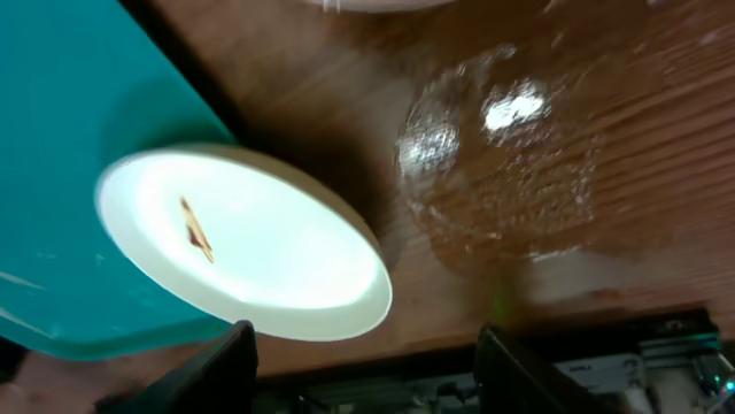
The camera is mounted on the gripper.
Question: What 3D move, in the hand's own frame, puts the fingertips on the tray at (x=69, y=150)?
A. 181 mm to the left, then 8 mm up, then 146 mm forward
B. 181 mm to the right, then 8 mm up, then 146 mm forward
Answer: A.

